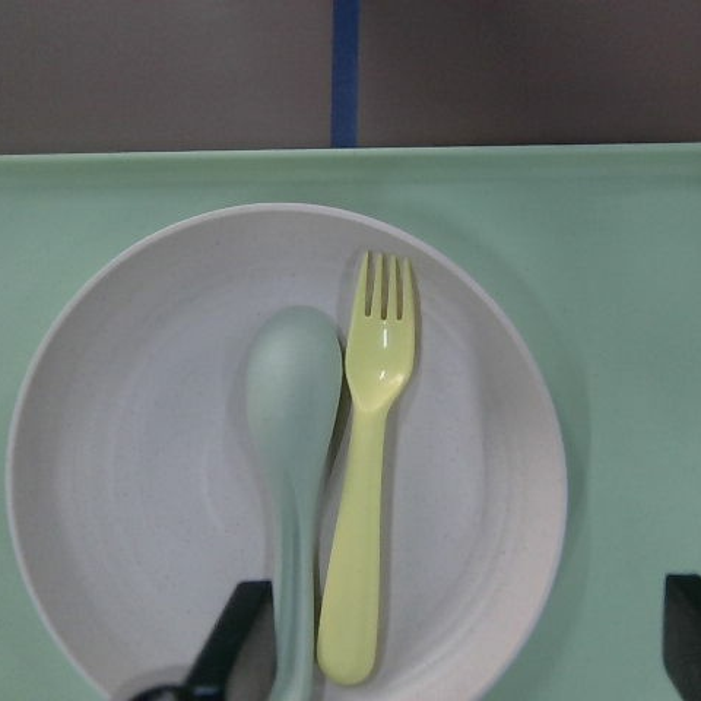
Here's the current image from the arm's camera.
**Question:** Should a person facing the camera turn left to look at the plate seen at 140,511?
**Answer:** No.

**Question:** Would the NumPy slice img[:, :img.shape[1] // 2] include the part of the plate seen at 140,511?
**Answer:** Yes.

